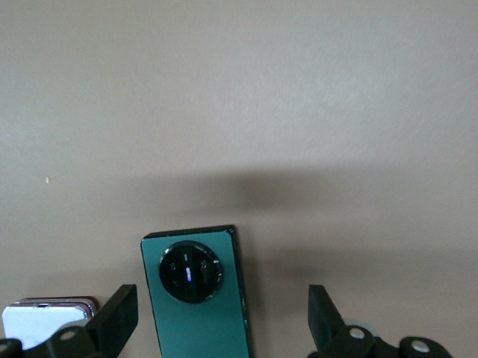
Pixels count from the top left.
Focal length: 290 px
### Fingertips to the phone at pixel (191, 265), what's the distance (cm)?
4.8 centimeters

